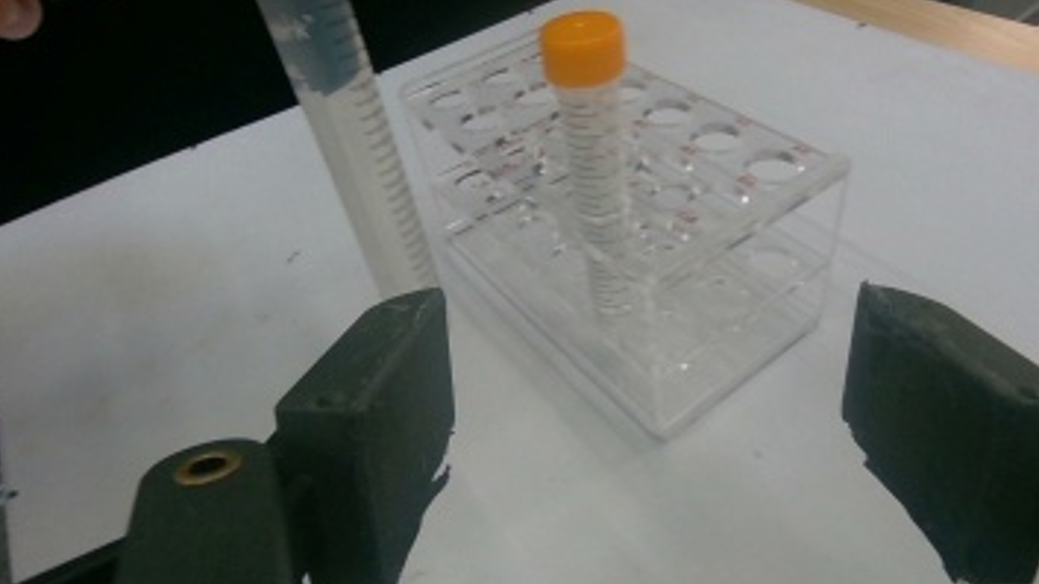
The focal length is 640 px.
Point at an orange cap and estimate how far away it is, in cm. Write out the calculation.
Pixel: (579, 36)
Edge pixels: (544, 49), (623, 49)
Size in the image = 623 - 544 = 79 px
True size ≈ 1.9 cm
Depth = focal length · true size / size in the image = 640 · 1.9 / 79 = 15.4 cm
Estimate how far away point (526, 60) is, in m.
0.259
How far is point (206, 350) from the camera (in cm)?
26.6
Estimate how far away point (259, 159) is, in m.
0.365
